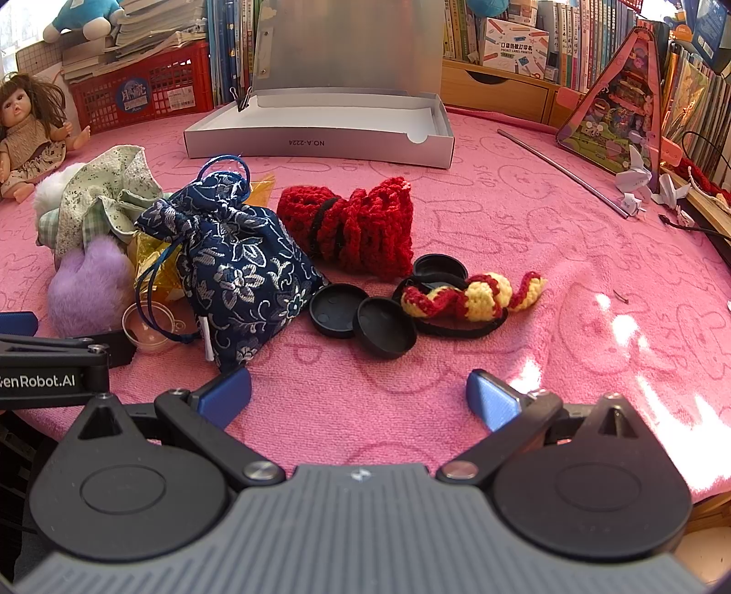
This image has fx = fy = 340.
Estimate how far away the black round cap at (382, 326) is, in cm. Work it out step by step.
Real size ≈ 3.4 cm
Opposite edges: (362, 302), (405, 352)
Size in pixels = √((405 - 362)² + (352 - 302)²) = 66 px
Distance from the camera = focal length · real size / size in pixels = 340 · 3.4 / 66 = 17.5 cm
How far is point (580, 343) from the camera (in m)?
0.174
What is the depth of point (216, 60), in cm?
47.3
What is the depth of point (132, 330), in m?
0.161
